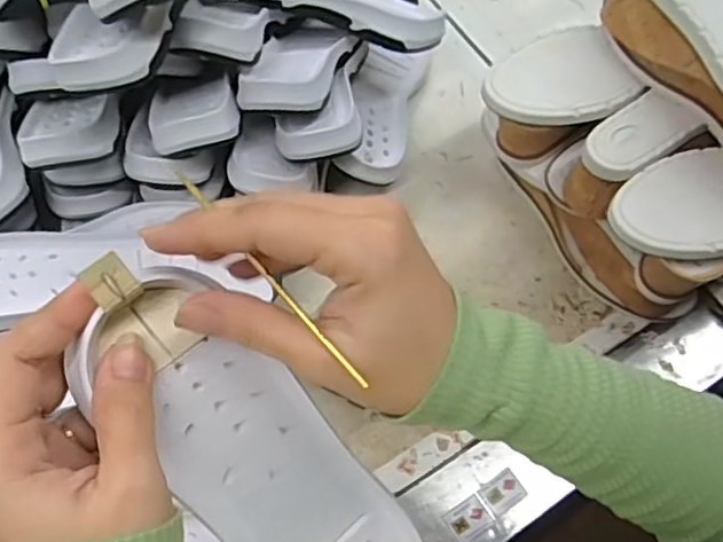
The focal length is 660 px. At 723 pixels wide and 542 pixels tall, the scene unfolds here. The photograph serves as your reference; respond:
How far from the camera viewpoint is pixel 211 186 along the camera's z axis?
63.1 centimetres

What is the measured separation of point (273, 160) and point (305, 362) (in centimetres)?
38.9

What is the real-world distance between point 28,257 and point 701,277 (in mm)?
538

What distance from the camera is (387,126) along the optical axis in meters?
0.690

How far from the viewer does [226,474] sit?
275mm

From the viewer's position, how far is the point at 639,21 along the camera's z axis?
547mm

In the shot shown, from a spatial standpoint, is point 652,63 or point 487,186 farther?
point 487,186

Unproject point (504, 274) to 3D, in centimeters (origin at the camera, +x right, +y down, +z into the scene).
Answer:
(14.4, 0.6, 64.9)

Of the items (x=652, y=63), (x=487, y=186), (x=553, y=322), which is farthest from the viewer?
(x=487, y=186)

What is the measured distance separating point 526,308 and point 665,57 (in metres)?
0.239

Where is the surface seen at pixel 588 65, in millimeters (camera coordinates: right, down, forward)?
(199, -173, 588)

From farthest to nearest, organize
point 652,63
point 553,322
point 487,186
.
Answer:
1. point 487,186
2. point 553,322
3. point 652,63

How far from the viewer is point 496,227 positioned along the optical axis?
0.681 m

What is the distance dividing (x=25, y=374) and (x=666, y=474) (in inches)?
10.57

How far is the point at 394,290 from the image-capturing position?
0.222 meters

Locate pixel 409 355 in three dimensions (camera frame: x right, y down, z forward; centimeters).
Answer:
(1.8, 3.1, 23.5)

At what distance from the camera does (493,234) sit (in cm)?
67.6

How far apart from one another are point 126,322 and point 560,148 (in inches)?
17.56

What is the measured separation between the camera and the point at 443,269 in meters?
0.657

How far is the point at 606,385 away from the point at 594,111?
13.70 inches

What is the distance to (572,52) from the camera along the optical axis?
0.598m
